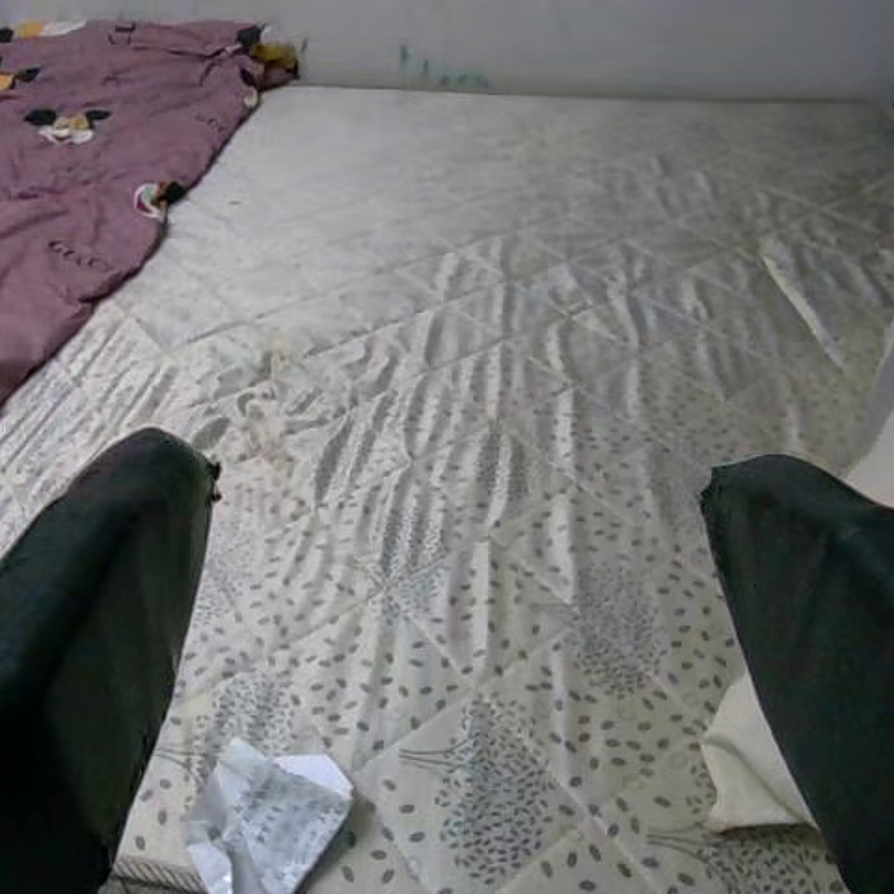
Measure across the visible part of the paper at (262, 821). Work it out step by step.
Actual size ≈ 7.7 cm
Opposite edges: (204, 790), (320, 852)
Size in pixels = sqrt((320 - 204)^2 + (852 - 790)^2) = 132 px
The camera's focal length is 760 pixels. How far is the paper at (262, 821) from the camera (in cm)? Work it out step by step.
Depth = focal length * actual size / size in pixels = 760 * 7.7 / 132 = 44.3 cm
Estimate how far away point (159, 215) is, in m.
0.998
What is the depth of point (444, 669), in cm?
51.3
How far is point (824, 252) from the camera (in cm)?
92.9
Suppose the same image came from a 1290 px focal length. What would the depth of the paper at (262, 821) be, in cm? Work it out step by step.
Depth = focal length * actual size / size in pixels = 1290 * 7.7 / 132 = 75.2 cm
